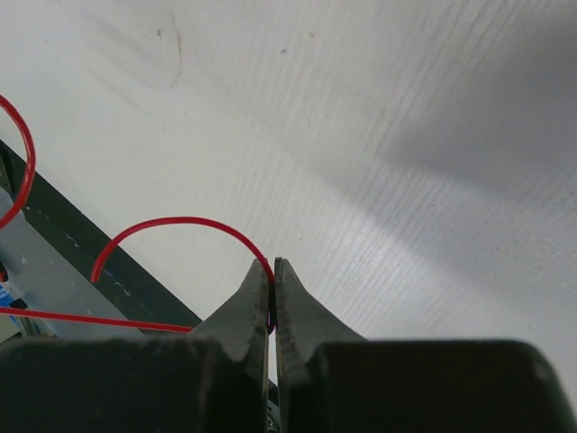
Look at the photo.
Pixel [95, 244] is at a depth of 42 cm.
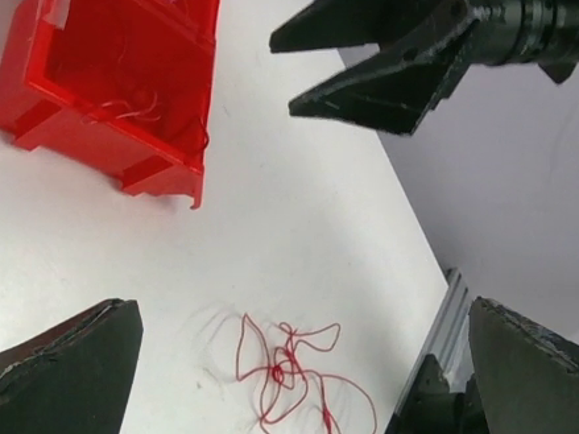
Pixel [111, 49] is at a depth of 47 cm.
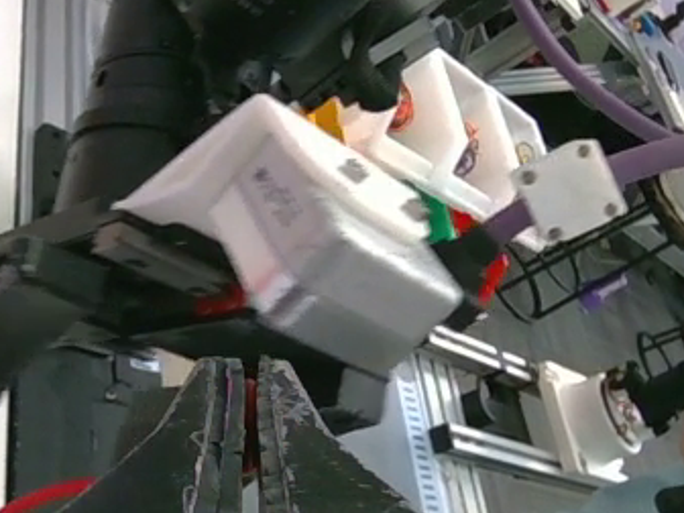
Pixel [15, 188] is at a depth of 65 cm.
